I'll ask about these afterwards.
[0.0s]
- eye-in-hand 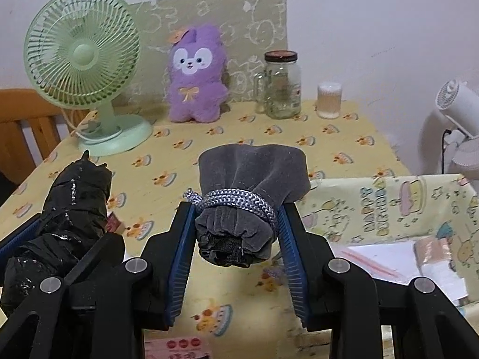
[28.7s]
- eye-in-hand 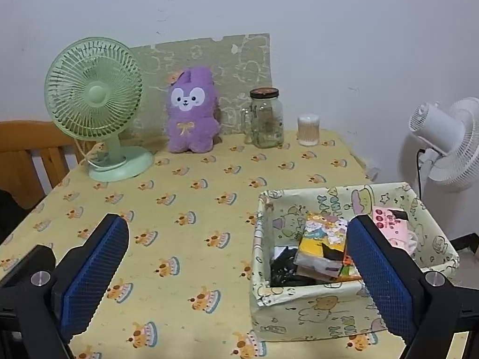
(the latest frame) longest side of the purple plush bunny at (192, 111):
8.8 in
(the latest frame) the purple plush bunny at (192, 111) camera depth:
28.1 in
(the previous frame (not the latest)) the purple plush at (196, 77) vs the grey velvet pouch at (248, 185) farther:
the purple plush
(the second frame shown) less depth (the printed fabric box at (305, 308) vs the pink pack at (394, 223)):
the printed fabric box
